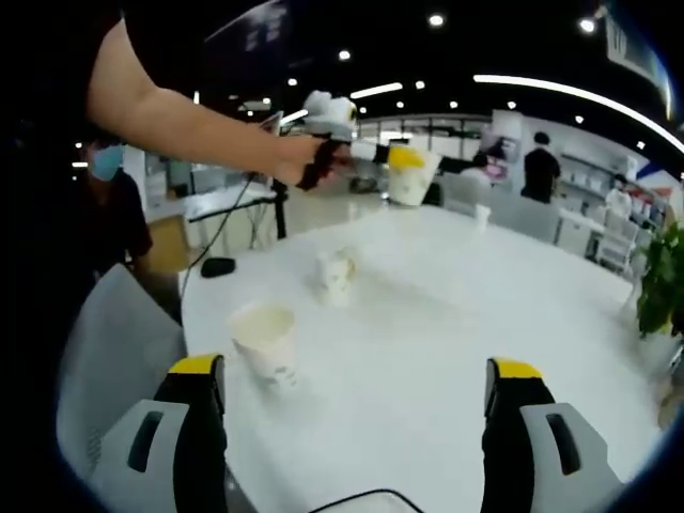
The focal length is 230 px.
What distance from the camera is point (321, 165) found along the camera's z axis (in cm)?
30.0

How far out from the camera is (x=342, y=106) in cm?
28.5

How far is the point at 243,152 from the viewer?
0.258 metres

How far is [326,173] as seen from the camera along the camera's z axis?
1.031ft

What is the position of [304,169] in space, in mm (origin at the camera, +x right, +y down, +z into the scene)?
(-65, -130, 304)

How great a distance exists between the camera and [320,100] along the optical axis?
27.5cm

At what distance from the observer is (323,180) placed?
320 millimetres

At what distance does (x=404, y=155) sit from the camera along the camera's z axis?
27.9 cm

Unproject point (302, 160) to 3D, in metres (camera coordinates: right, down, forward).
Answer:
(-0.065, -0.139, 0.293)

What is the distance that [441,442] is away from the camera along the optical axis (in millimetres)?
174

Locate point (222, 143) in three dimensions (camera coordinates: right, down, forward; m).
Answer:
(-0.167, -0.152, 0.236)

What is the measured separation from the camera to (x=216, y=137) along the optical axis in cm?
22.6
